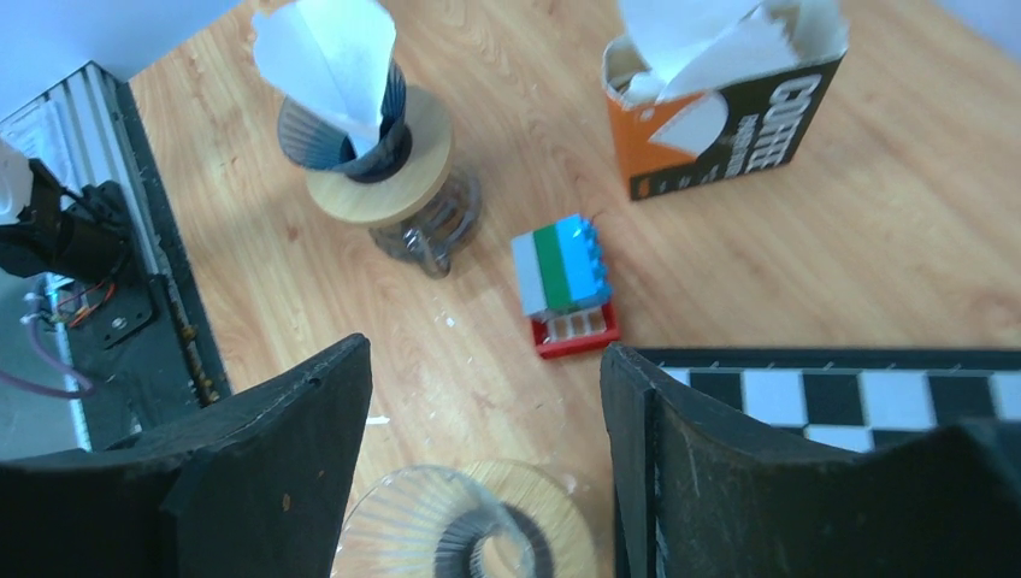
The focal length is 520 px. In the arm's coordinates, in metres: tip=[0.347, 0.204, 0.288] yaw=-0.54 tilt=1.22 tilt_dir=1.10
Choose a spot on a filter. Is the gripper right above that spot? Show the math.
Filter: at (317, 147)
Going straight down, the gripper lands at: (569, 423)
Error right in the picture ~ -0.161 m
Error up in the picture ~ 0.185 m
Picture right, in the arm's axes = (cos(yaw), sin(yaw)) = (cos(-0.54), sin(-0.54)) = (0.858, -0.514)
Picture up, in the arm's axes = (-sin(yaw), cos(yaw)) = (0.514, 0.858)
Move = error right * picture right + error up * picture up = -0.161 * (0.858, -0.514) + 0.185 * (0.514, 0.858) = (-0.043, 0.241) m
New position = tip + move = (0.347, 0.204) + (-0.043, 0.241) = (0.304, 0.445) m
Length of the move = sqrt((-0.043)**2 + 0.241**2) = 0.245 m
Lined up (within 0.02 m)? 0.245 >= 0.02, so no
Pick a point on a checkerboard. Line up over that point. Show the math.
Checkerboard: at (856, 400)
Going straight down, the gripper lands at: (569, 423)
Error right in the picture ~ 0.188 m
Error up in the picture ~ 0.005 m
Picture right, in the arm's axes = (cos(yaw), sin(yaw)) = (cos(-0.54), sin(-0.54)) = (0.858, -0.514)
Picture up, in the arm's axes = (-sin(yaw), cos(yaw)) = (0.514, 0.858)
Move = error right * picture right + error up * picture up = 0.188 * (0.858, -0.514) + 0.005 * (0.514, 0.858) = (0.164, -0.092) m
New position = tip + move = (0.347, 0.204) + (0.164, -0.092) = (0.511, 0.112) m
Length of the move = sqrt(0.164**2 + (-0.092)**2) = 0.188 m
Lined up already (within 0.02 m)? 0.188 >= 0.02, so no
